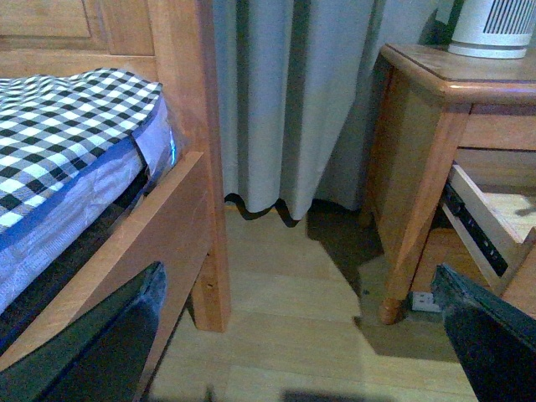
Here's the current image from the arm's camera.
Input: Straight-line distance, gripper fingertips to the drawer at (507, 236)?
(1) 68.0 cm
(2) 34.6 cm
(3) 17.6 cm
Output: (2) 34.6 cm
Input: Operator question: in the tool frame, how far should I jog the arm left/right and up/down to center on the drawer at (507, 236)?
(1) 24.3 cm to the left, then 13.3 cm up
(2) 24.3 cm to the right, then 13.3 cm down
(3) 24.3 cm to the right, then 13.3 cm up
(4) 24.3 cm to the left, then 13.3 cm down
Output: (2) 24.3 cm to the right, then 13.3 cm down
